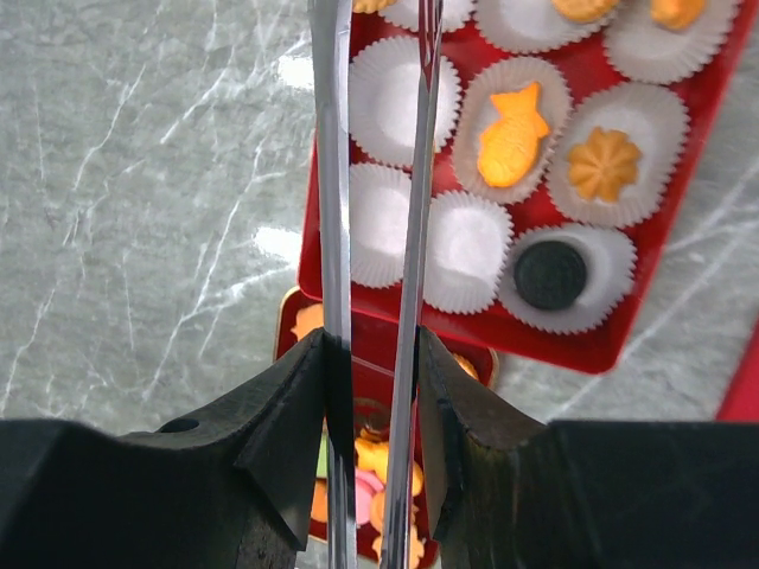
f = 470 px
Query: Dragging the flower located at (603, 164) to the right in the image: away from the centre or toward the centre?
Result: Away from the centre.
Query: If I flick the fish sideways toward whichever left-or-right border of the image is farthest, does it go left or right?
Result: Left.
